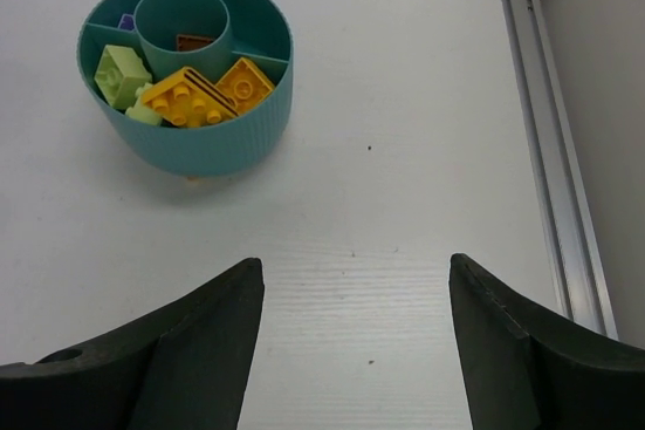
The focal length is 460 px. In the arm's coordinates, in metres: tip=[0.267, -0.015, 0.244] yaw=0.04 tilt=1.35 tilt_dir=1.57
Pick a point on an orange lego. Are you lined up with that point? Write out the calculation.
Orange lego: at (186, 100)
Where the gripper would land if it went straight down: (321, 369)
Gap right in the picture ≈ -0.095 m
Gap up in the picture ≈ 0.140 m
Picture right, in the arm's axes = (cos(yaw), sin(yaw)) = (cos(0.04), sin(0.04)) = (0.999, 0.040)
Picture up, in the arm's axes = (-sin(yaw), cos(yaw)) = (-0.040, 0.999)
Move = gap right · picture right + gap up · picture up = -0.095 · (0.999, 0.040) + 0.140 · (-0.040, 0.999) = (-0.101, 0.136) m
New position = tip + move = (0.267, -0.015) + (-0.101, 0.136) = (0.166, 0.121) m
Length of the move = √((-0.101)² + 0.136²) = 0.169 m
Lined up (within 0.02 m)? 0.169 ≥ 0.02, so no
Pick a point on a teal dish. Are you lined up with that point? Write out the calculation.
Teal dish: at (225, 149)
Where the gripper would land if it went straight down: (321, 369)
Gap right in the picture ≈ -0.080 m
Gap up in the picture ≈ 0.144 m
Picture right, in the arm's axes = (cos(yaw), sin(yaw)) = (cos(0.04), sin(0.04)) = (0.999, 0.040)
Picture up, in the arm's axes = (-sin(yaw), cos(yaw)) = (-0.040, 0.999)
Move = gap right · picture right + gap up · picture up = -0.080 · (0.999, 0.040) + 0.144 · (-0.040, 0.999) = (-0.086, 0.141) m
New position = tip + move = (0.267, -0.015) + (-0.086, 0.141) = (0.181, 0.126) m
Length of the move = √((-0.086)² + 0.141²) = 0.165 m
Lined up (within 0.02 m)? 0.165 ≥ 0.02, so no
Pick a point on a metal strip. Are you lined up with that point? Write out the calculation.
Metal strip: at (569, 229)
Where the gripper would land if it went straight down: (321, 369)
Gap right in the picture ≈ 0.234 m
Gap up in the picture ≈ 0.132 m
Picture right, in the arm's axes = (cos(yaw), sin(yaw)) = (cos(0.04), sin(0.04)) = (0.999, 0.040)
Picture up, in the arm's axes = (-sin(yaw), cos(yaw)) = (-0.040, 0.999)
Move = gap right · picture right + gap up · picture up = 0.234 · (0.999, 0.040) + 0.132 · (-0.040, 0.999) = (0.228, 0.141) m
New position = tip + move = (0.267, -0.015) + (0.228, 0.141) = (0.495, 0.126) m
Length of the move = √(0.228² + 0.141²) = 0.268 m
Lined up (within 0.02 m)? 0.268 ≥ 0.02, so no
